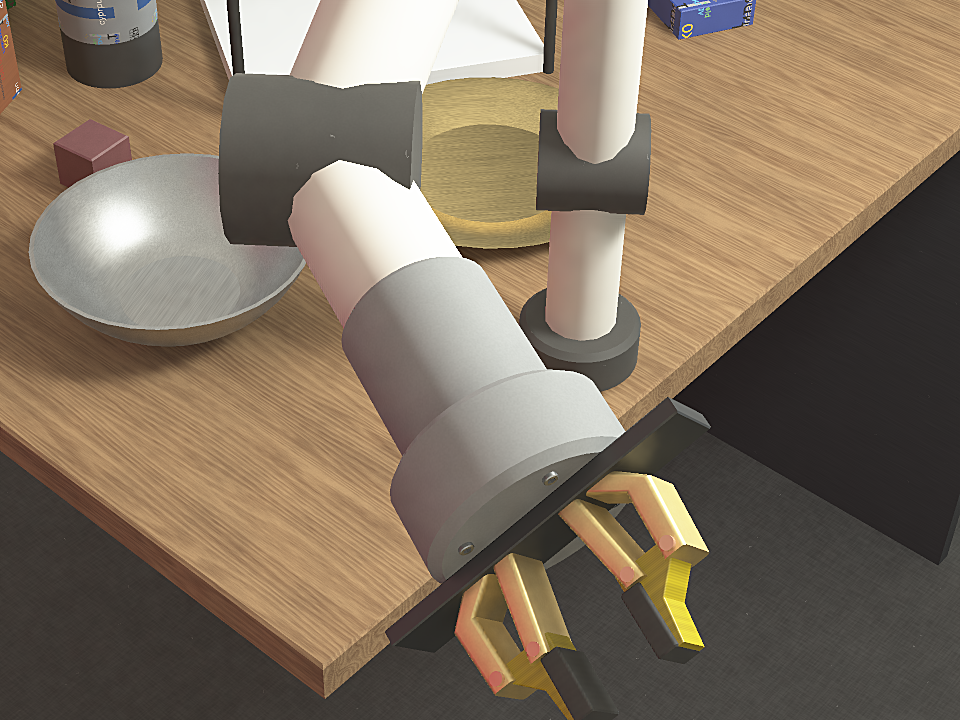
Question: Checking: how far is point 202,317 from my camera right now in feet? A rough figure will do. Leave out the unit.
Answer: 4

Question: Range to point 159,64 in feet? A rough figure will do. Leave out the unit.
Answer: 5

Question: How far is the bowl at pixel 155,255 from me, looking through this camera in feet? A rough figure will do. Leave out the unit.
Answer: 4

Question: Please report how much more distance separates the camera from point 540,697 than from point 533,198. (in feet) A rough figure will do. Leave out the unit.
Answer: 2

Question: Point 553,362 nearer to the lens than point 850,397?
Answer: Yep

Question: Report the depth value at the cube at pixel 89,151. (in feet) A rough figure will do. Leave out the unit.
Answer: 4

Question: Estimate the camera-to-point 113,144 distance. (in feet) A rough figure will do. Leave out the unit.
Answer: 4

